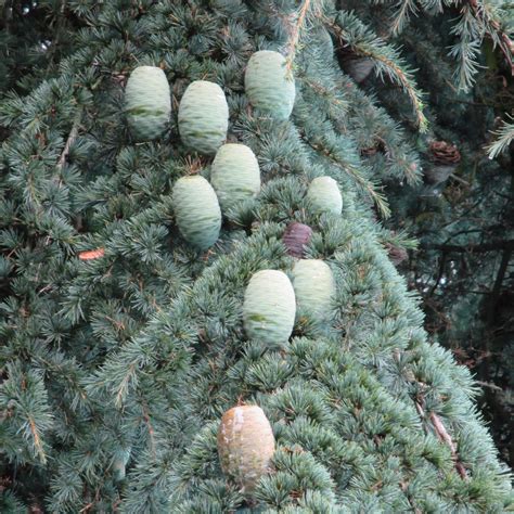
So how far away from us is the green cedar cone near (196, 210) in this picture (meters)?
Estimated at 1.33 meters.
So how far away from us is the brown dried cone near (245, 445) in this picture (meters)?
Estimated at 1.09 meters.
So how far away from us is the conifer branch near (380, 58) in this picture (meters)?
Estimated at 1.56 meters.
